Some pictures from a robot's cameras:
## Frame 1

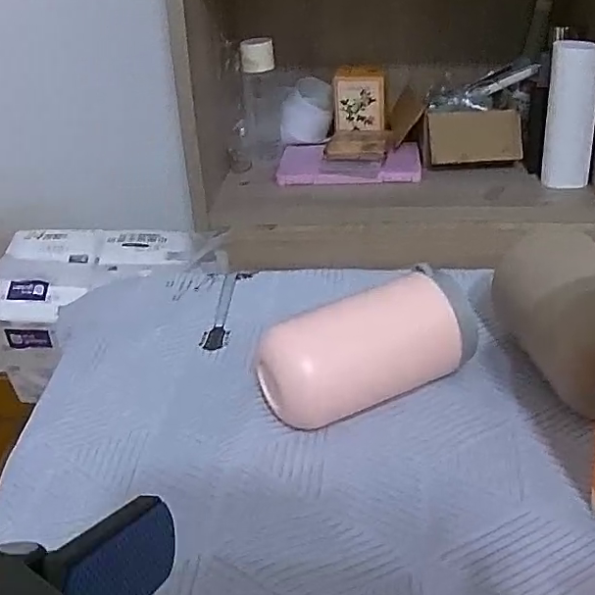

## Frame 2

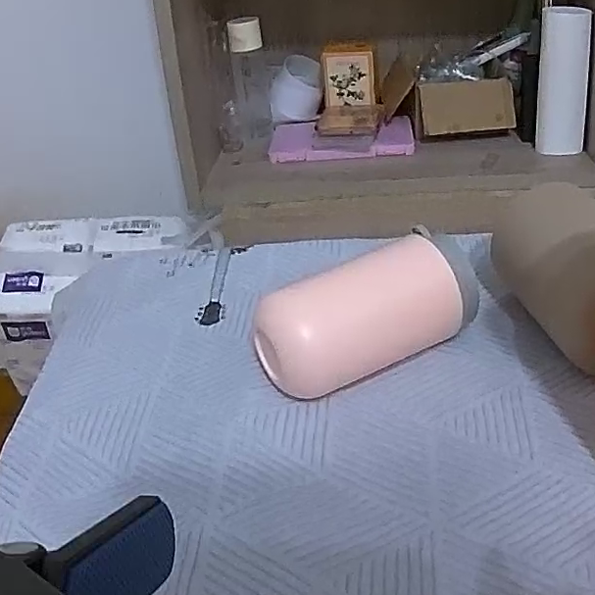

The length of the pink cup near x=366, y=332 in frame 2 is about 12.3 centimeters.
